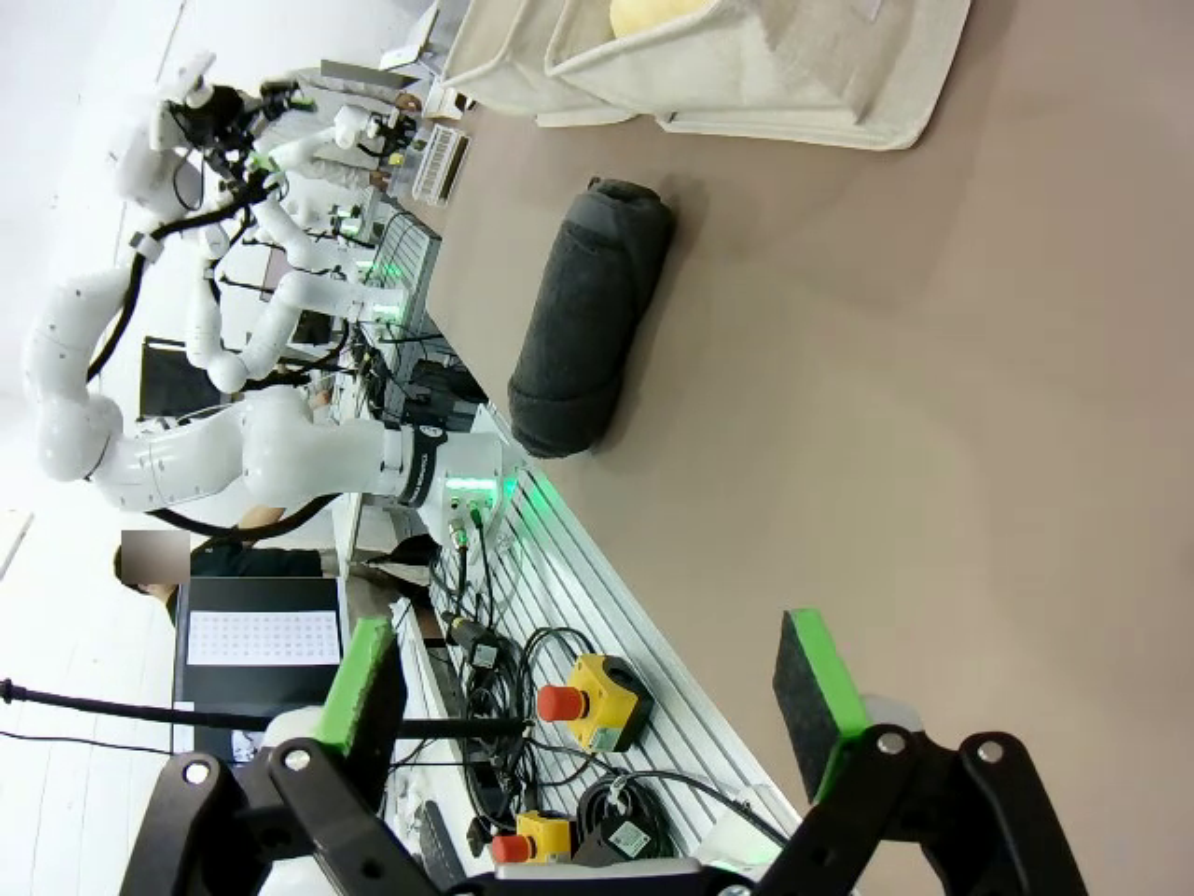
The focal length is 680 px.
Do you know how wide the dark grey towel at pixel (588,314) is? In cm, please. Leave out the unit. 7.7
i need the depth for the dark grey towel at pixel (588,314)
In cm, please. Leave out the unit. 46.8
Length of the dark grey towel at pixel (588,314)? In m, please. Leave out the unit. 0.213
